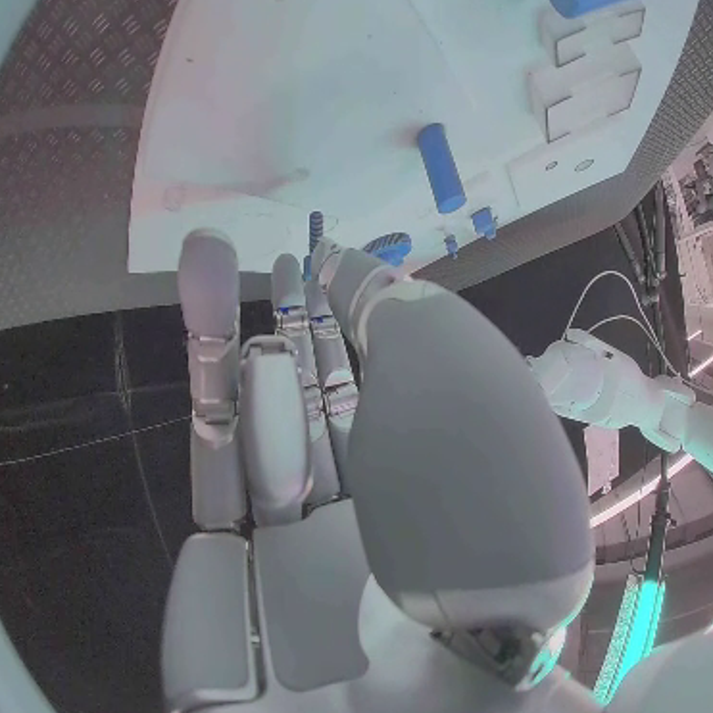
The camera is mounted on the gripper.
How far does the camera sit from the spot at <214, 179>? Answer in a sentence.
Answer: The distance between the lens and the spot at <214, 179> is 125 millimeters.
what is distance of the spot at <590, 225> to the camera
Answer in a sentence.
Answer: The camera sees the spot at <590, 225> at a depth of 405 millimeters.
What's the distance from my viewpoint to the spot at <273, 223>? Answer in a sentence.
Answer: The camera sees the spot at <273, 223> at a depth of 188 millimeters.
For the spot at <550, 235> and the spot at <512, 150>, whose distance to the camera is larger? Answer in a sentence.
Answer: In this photo, of the spot at <550, 235> and the spot at <512, 150>, the more distant one is the spot at <550, 235>.
